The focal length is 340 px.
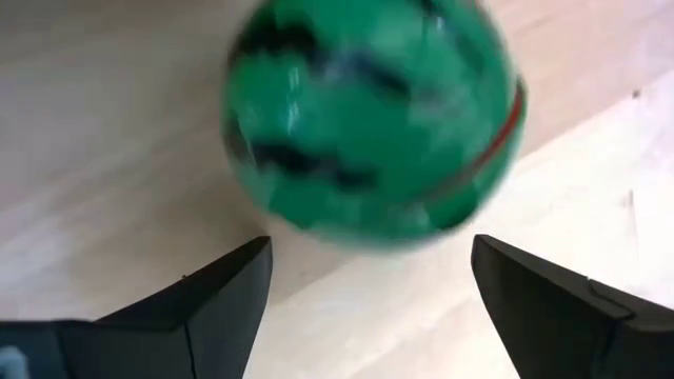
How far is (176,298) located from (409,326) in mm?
100

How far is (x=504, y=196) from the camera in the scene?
0.14 m

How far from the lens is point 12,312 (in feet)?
0.29

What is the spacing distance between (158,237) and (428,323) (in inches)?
4.20

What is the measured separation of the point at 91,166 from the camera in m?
0.09

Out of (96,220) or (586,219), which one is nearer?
(96,220)

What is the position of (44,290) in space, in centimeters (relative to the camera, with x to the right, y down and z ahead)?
(-7.8, 2.6, 9.0)

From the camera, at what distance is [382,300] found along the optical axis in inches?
5.10

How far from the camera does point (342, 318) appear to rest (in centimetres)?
12.5

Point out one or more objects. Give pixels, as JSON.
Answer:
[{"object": "watermelon", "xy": [368, 120]}]

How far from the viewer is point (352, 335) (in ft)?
0.42

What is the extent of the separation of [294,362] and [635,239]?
0.18 metres

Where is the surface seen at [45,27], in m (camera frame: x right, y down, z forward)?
(-0.067, -0.037, 0.077)

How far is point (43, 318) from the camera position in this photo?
0.09 metres

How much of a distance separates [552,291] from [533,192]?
84 millimetres

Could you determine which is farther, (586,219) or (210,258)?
(586,219)

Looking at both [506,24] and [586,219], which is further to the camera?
[586,219]

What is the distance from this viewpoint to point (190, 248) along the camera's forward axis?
0.329 ft
